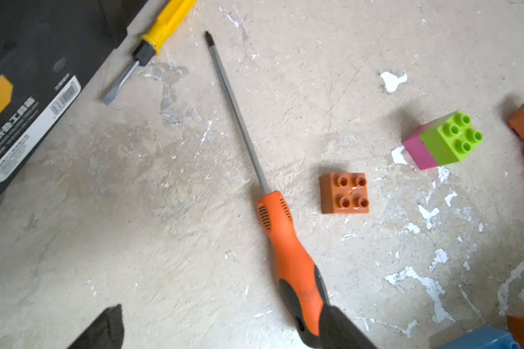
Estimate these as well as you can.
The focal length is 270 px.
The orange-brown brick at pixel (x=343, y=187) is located 6 in from the end effector's fingertips.
